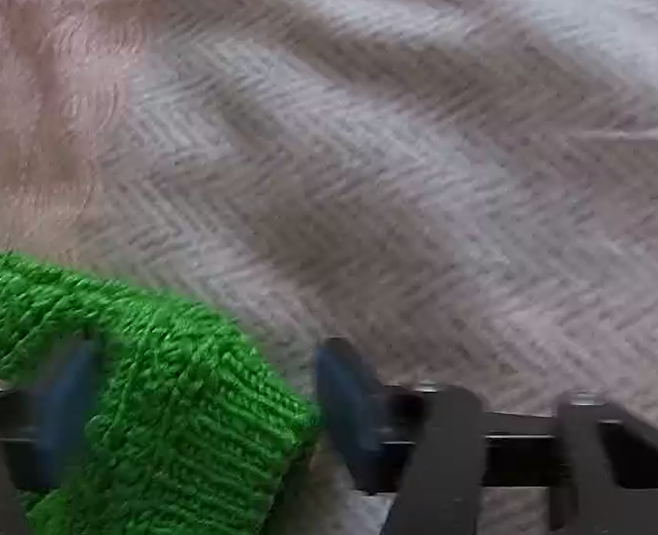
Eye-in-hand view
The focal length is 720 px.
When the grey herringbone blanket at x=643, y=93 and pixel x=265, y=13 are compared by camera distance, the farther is pixel x=265, y=13.
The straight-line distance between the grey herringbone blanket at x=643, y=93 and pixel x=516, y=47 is 0.036 metres.
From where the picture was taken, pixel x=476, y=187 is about 0.169 metres away.
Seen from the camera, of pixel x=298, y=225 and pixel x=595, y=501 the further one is pixel x=298, y=225.
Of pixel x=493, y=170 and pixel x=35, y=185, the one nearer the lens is pixel x=493, y=170.
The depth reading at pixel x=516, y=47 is 0.181 metres.
